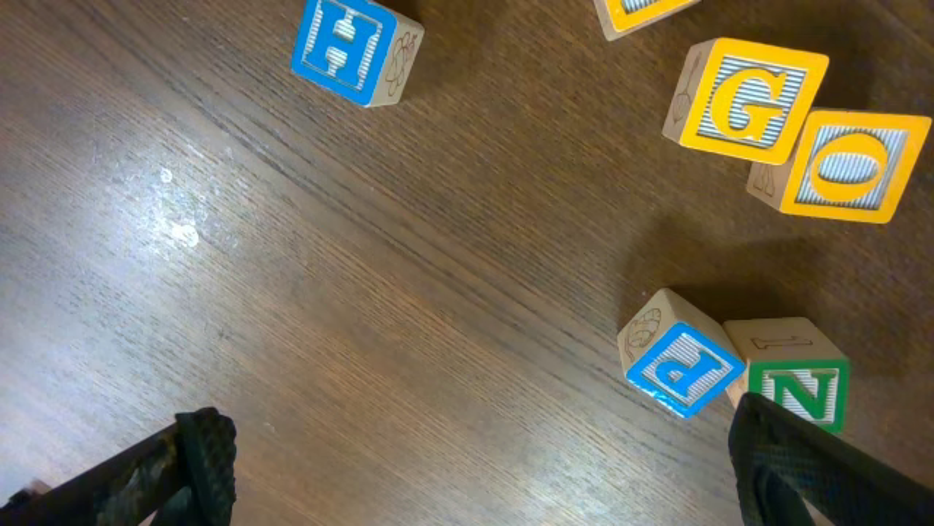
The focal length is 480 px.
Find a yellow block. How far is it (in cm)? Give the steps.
Position in the image: (841, 180)
Edge pixels: (833, 219), (843, 111)
Size in pixels = √((843 - 833)² + (219 - 111)²) = 108 px
Actual size ≈ 3.1 cm
Depth = focal length · actual size / size in pixels = 480 · 3.1 / 108 = 13.8 cm
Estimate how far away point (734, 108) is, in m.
0.136
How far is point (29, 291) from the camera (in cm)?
26.3
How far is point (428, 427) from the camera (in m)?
0.238
